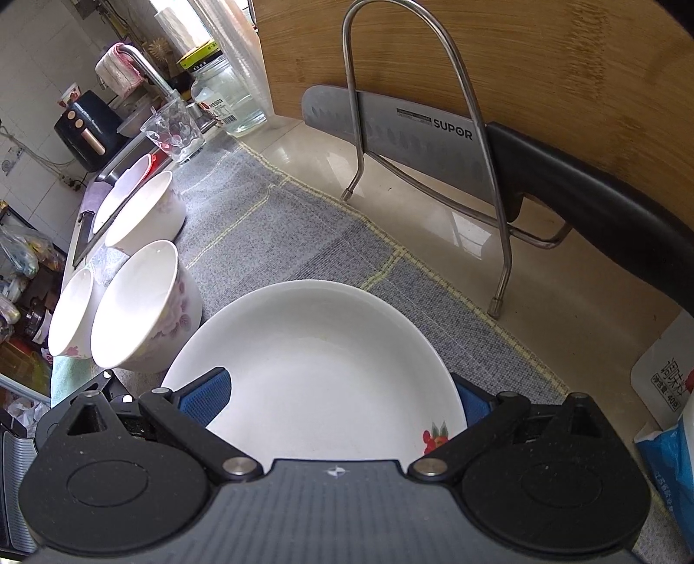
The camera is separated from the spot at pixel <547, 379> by 0.129 meters.
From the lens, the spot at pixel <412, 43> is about 0.115 meters away.
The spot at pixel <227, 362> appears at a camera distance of 0.190 meters.
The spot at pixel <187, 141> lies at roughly 0.424 meters from the camera.
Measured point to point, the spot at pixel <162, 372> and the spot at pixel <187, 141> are 0.372 meters apart.
